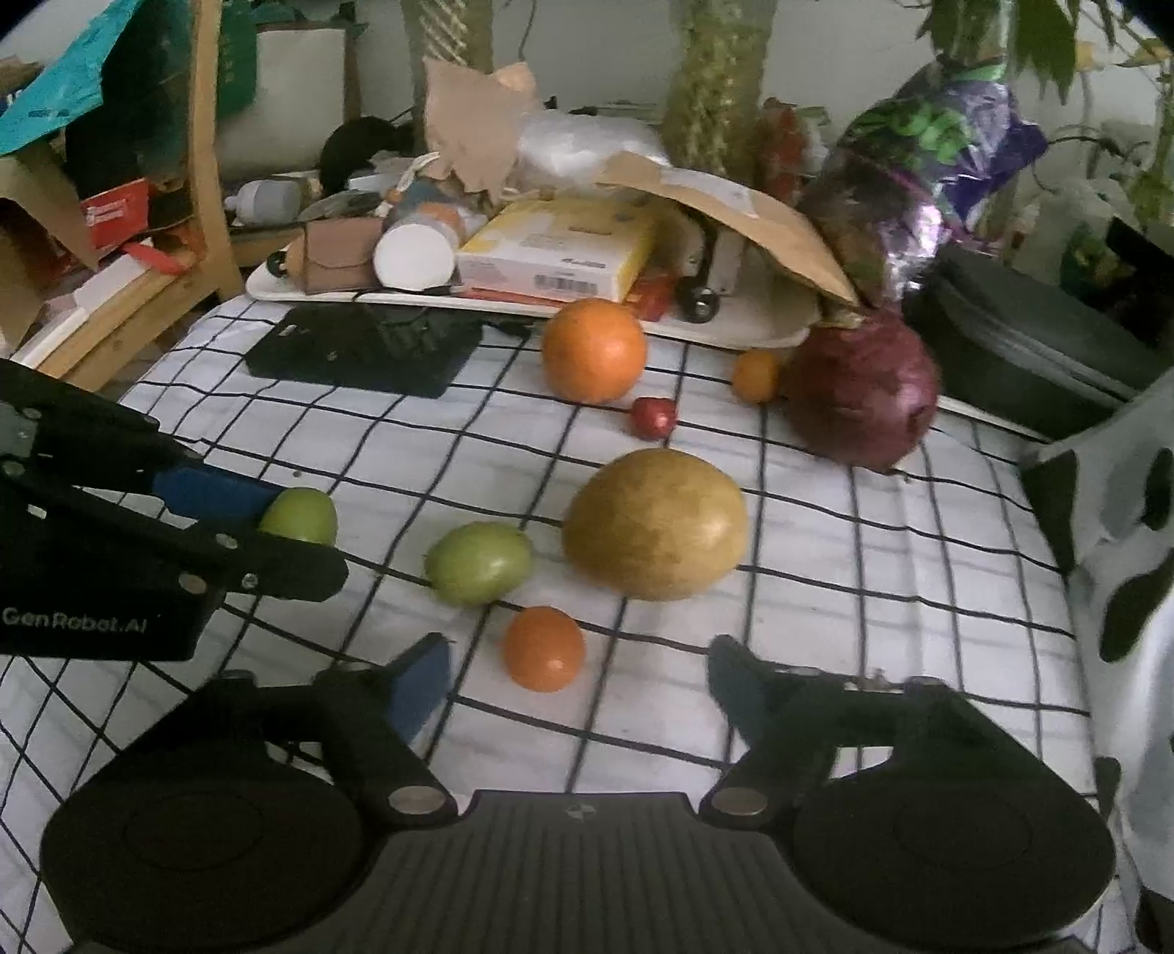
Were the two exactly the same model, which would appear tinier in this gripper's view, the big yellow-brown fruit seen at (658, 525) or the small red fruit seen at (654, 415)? the small red fruit
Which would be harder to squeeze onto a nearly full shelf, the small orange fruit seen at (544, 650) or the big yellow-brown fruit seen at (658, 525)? the big yellow-brown fruit
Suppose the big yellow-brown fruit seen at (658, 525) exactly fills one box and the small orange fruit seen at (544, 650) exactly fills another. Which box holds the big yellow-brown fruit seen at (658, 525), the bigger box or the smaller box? the bigger box
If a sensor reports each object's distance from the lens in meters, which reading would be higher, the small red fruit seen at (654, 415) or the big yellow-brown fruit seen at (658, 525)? the small red fruit
